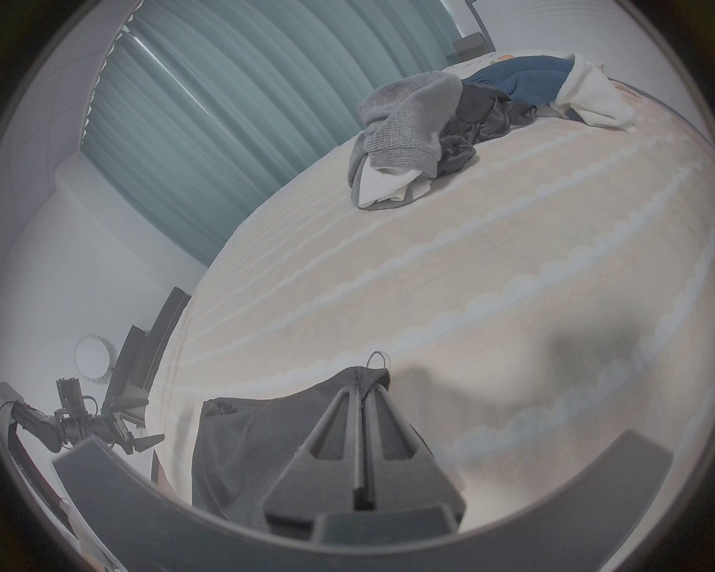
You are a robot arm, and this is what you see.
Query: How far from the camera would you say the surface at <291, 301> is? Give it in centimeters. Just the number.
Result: 25.0
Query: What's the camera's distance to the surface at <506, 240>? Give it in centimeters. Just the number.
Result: 12.8
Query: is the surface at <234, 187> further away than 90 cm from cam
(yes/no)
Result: Yes.
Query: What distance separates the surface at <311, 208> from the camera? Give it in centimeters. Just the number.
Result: 43.8
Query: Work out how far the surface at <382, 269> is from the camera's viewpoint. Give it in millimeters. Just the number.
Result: 189
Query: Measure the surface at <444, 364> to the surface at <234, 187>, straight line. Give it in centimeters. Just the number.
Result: 193.8
